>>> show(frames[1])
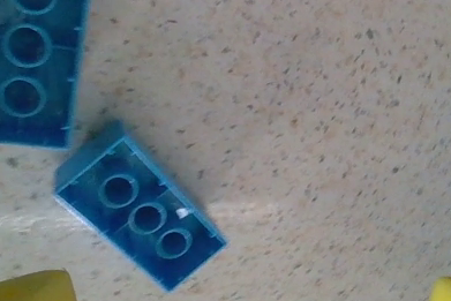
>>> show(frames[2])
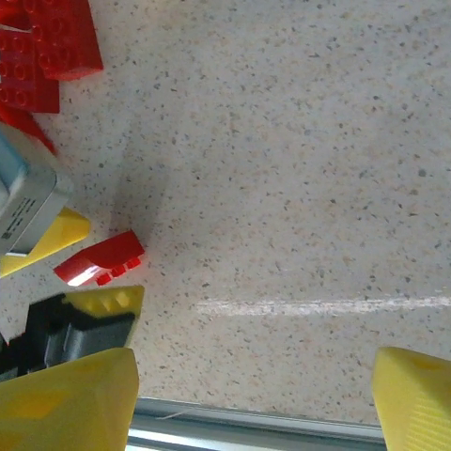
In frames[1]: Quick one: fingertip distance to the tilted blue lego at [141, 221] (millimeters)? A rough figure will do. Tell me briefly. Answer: 87 millimetres, roughly.
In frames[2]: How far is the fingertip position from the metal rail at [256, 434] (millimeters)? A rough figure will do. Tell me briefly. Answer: Distance is 215 millimetres.
